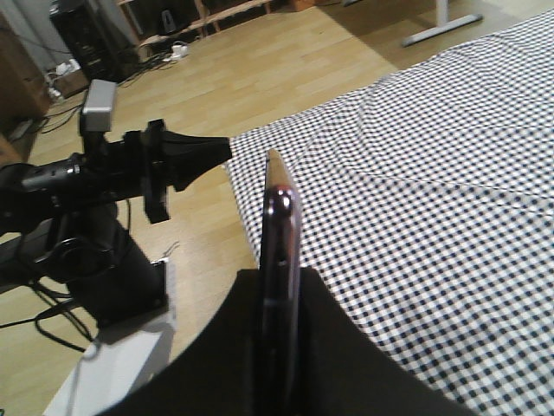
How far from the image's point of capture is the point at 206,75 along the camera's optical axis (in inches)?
119.67

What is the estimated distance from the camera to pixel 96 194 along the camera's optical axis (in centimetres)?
44.3

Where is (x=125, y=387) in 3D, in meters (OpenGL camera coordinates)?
(-0.183, -0.233, -0.523)

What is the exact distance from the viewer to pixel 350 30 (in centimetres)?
295.7

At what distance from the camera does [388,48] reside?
262.6cm

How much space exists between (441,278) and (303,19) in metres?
2.99

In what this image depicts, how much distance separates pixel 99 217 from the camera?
0.48 m

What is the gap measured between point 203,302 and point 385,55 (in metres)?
1.83

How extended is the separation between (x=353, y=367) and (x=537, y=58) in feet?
4.69

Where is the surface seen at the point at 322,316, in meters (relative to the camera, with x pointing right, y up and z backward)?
(0.010, -0.027, -0.094)

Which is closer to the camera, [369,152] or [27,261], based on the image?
[27,261]

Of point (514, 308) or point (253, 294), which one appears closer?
point (253, 294)

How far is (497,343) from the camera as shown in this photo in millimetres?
638

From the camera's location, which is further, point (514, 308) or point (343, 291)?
point (343, 291)

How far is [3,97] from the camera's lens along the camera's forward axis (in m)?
3.12

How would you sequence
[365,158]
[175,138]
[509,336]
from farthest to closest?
[365,158], [509,336], [175,138]

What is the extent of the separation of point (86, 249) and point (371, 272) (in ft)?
1.81

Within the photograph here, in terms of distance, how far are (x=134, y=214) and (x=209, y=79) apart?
4.298 feet

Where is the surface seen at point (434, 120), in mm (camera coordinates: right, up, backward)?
(418, 198, -1137)

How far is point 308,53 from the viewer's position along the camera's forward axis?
2873mm

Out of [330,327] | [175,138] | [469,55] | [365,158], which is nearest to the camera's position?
[330,327]

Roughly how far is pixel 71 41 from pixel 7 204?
3131 mm

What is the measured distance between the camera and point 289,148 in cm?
122.2
